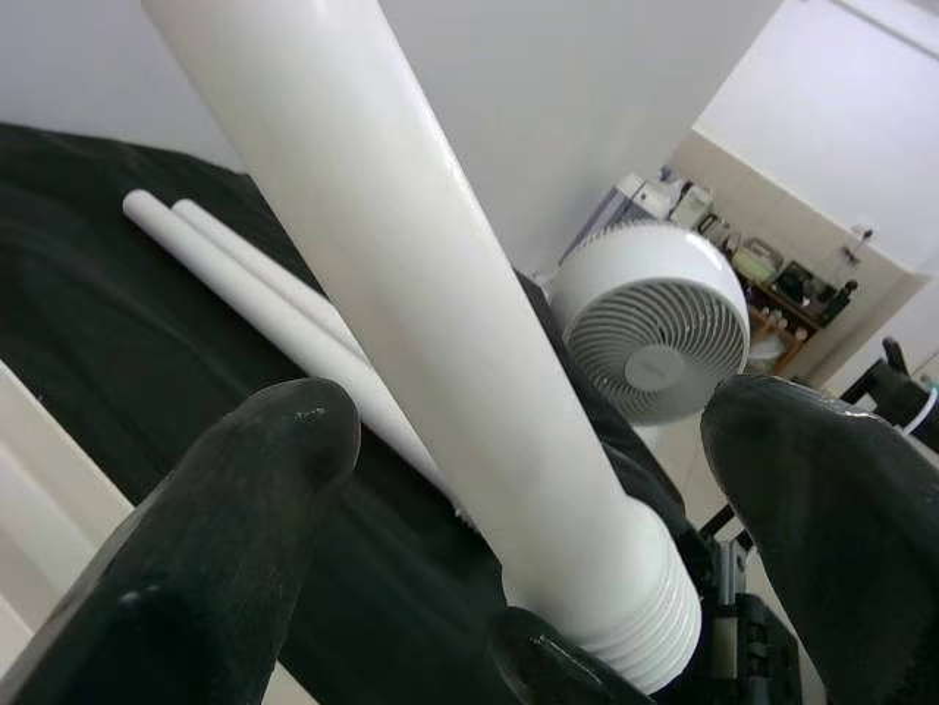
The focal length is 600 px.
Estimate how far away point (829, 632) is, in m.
0.073
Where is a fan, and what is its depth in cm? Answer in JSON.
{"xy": [647, 300], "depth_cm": 72.7}
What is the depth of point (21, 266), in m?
0.380
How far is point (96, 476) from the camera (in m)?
0.275
